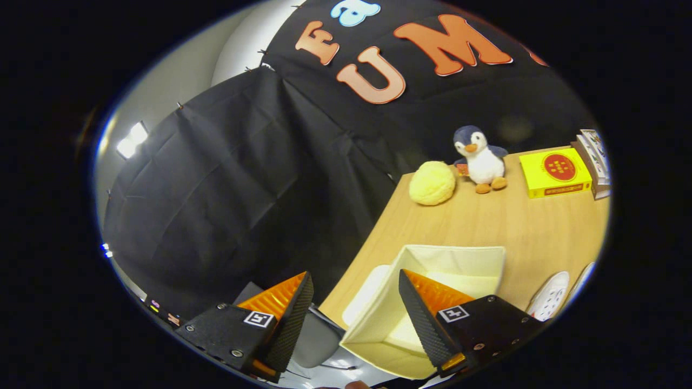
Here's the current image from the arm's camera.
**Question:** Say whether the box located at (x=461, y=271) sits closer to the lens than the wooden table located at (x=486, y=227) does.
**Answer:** yes

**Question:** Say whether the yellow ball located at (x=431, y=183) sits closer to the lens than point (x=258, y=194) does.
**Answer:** yes

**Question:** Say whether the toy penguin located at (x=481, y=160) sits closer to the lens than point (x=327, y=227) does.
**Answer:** yes

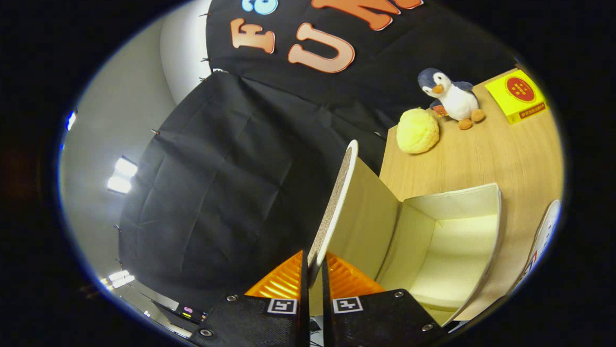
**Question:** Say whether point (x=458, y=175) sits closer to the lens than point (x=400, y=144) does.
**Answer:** yes

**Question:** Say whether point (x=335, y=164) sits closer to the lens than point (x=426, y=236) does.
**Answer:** no

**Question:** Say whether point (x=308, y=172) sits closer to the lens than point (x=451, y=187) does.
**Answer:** no

